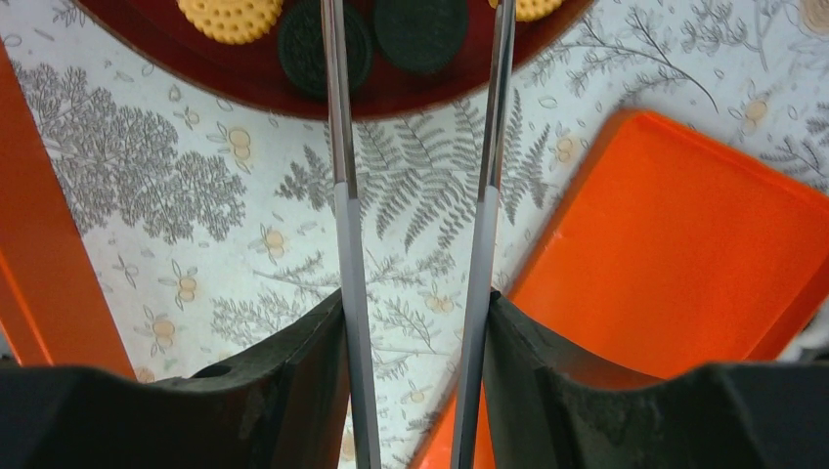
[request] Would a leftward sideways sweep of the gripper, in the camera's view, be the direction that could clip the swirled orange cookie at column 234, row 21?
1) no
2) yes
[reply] 2)
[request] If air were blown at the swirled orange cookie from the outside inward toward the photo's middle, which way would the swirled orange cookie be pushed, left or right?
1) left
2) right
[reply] 2)
